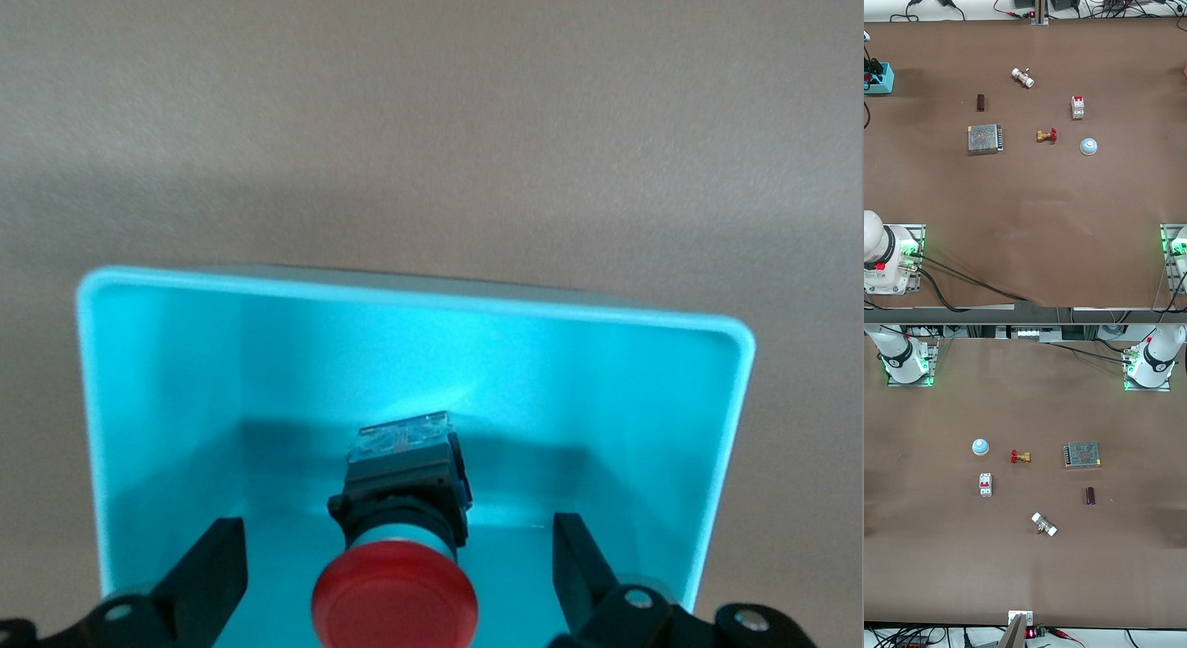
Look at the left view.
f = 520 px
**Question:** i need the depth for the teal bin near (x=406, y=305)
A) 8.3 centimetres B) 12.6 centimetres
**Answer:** B)

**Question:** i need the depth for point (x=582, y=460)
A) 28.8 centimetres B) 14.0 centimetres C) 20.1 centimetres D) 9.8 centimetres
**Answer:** C)

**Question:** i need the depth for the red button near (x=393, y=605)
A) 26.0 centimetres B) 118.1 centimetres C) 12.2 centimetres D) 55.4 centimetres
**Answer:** C)

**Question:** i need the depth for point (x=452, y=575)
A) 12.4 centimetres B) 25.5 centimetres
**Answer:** A)

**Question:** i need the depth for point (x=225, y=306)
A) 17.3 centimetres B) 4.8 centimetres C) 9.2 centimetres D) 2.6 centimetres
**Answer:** A)

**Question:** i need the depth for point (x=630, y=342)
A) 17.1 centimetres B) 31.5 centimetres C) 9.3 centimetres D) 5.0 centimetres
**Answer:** A)

